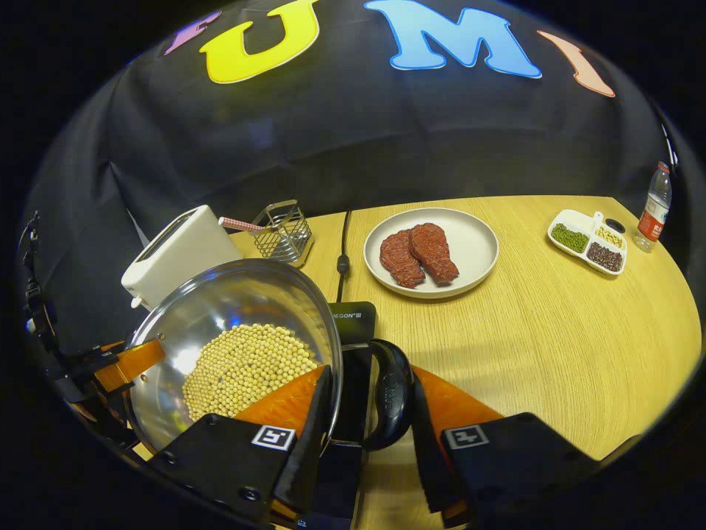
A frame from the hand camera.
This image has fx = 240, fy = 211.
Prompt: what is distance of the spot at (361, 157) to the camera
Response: 18.7 inches

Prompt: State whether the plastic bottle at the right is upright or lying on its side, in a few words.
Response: Standing upright

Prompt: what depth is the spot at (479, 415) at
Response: 2.7 inches

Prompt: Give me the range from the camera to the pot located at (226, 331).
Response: 9.0 inches

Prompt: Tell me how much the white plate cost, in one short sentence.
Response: I can't tell what the plate cost from a photo.

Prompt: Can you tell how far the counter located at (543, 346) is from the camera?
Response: 7.5 inches

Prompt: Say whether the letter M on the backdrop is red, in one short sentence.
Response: No, the letter M is blue.

